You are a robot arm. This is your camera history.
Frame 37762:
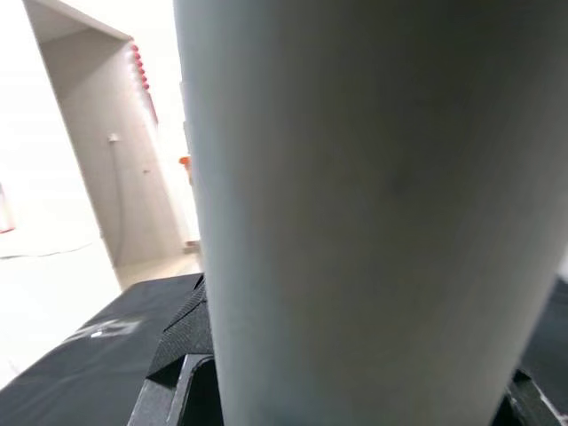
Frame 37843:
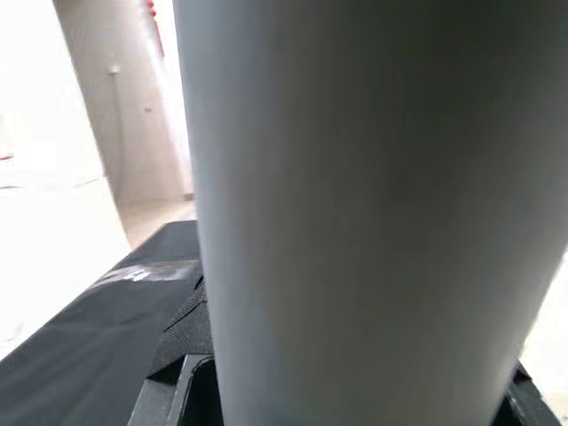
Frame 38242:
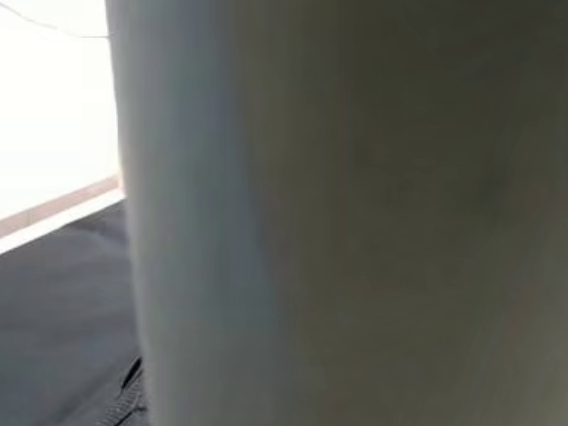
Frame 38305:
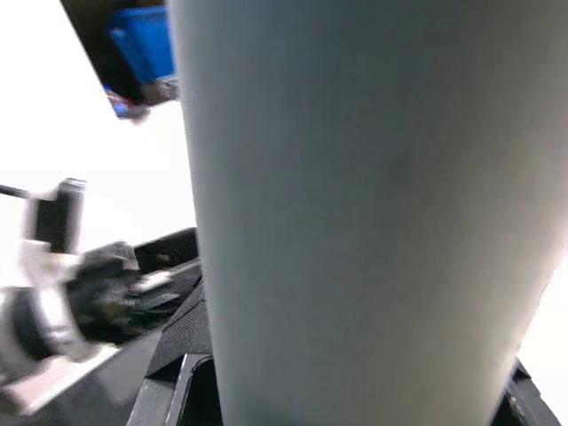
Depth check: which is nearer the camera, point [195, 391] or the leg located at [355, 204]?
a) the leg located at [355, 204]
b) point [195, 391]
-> a
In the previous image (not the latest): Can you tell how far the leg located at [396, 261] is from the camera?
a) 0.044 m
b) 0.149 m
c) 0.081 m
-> a
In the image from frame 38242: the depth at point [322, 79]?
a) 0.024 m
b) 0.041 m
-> b
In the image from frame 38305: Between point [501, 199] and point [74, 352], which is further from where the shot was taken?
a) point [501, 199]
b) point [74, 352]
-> b
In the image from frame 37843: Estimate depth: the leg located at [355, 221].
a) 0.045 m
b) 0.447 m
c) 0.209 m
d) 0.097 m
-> a
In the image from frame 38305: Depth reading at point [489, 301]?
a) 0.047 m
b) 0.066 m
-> a
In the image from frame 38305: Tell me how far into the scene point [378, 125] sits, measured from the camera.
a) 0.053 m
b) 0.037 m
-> b
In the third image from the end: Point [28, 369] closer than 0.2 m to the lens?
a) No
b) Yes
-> a
